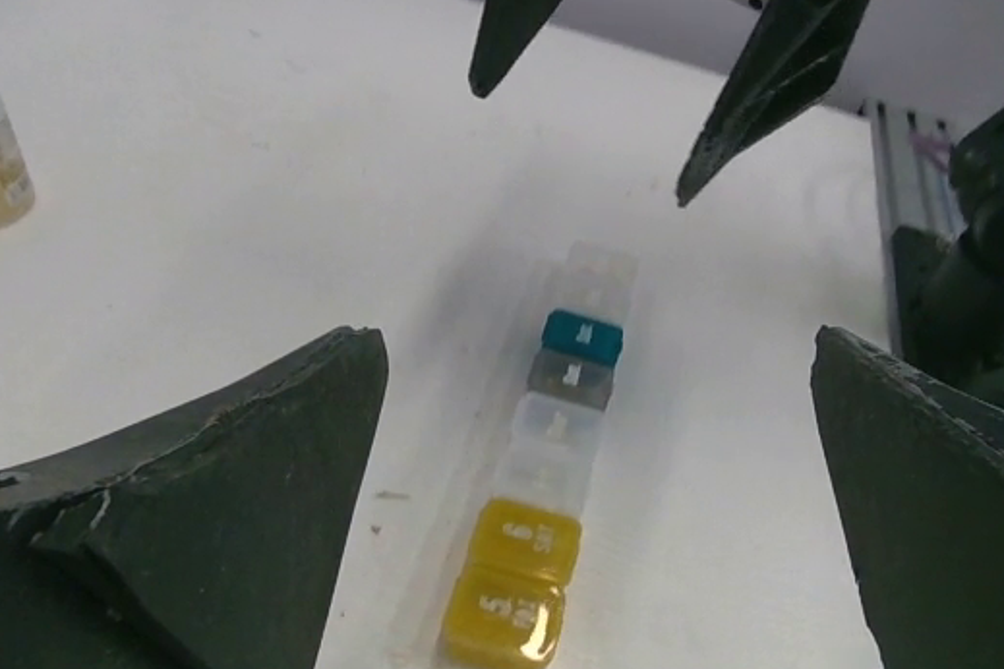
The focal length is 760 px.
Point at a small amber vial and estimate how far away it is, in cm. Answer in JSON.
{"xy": [503, 617], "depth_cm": 27.2}
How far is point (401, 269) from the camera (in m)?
0.43
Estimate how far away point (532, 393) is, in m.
0.35
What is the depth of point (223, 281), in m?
0.40
